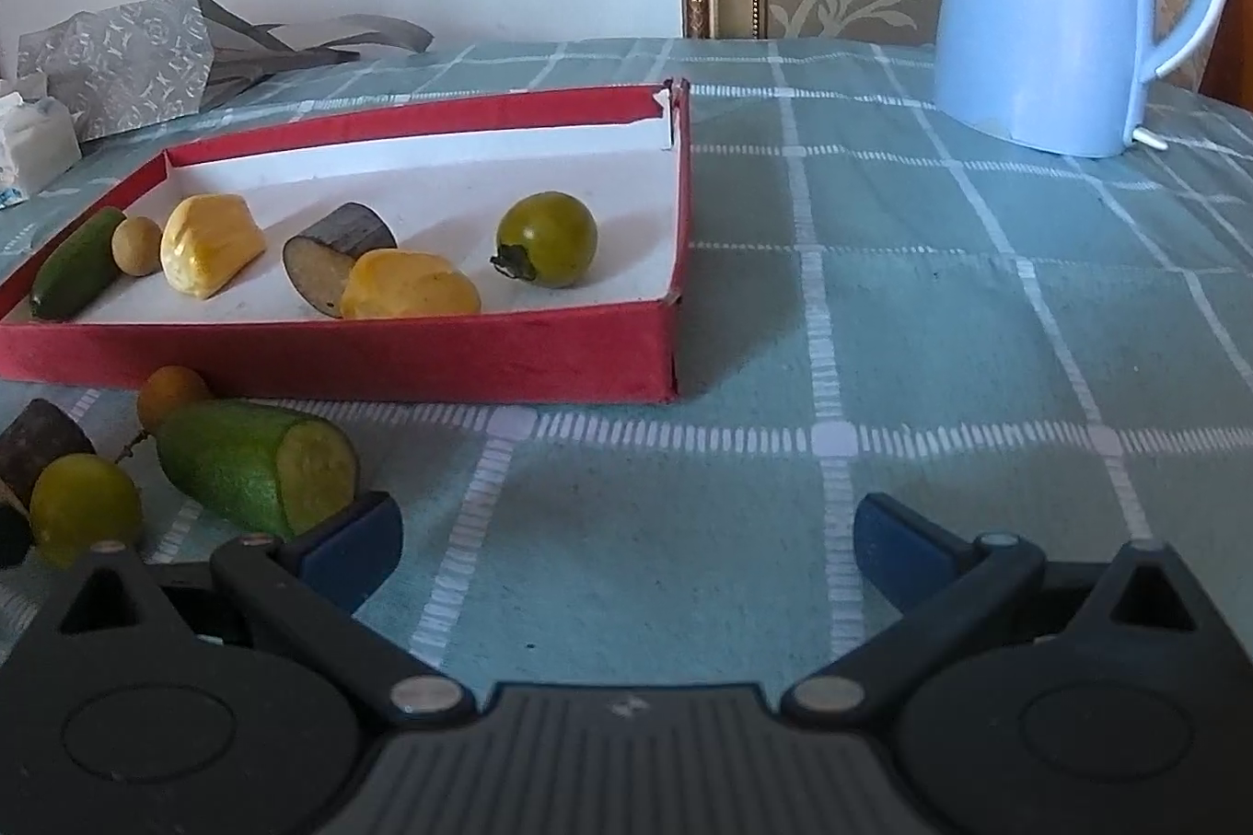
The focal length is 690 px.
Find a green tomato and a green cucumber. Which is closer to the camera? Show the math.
Green tomato: pixel (548, 231), depth ≈ 22.6 cm
Green cucumber: pixel (77, 269), depth ≈ 25.5 cm
Compare the depths: 22.6 < 25.5
Closer to the camera: green tomato
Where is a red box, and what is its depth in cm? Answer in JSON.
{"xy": [441, 169], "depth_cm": 34.2}
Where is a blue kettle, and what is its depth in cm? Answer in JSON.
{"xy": [1049, 57], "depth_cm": 33.6}
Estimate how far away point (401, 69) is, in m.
0.561
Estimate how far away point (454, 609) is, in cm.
14.6
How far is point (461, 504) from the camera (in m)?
0.172
